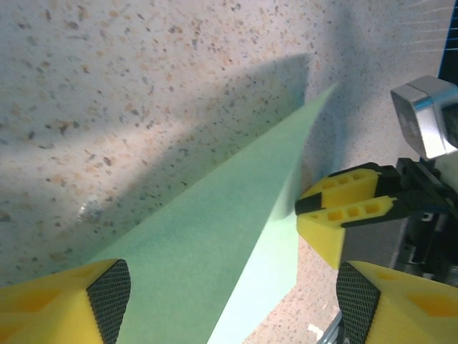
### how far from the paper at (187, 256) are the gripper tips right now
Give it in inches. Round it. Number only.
2

